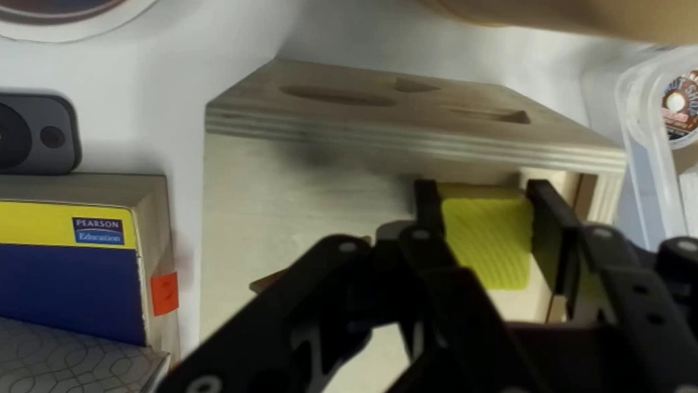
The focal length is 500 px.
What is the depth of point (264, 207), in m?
0.169
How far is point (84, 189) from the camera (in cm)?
27.3
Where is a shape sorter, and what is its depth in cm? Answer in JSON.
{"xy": [278, 189], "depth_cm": 16.7}
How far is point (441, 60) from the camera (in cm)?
29.7
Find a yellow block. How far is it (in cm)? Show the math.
Location: (488, 243)
Edge pixels: (485, 198), (494, 290)
Apparent size = sqrt((494 - 485)^2 + (290 - 198)^2) = 92 px
Actual size: about 3.1 cm
Distance = focal length * actual size / apparent size = 500 * 3.1 / 92 = 16.8 cm
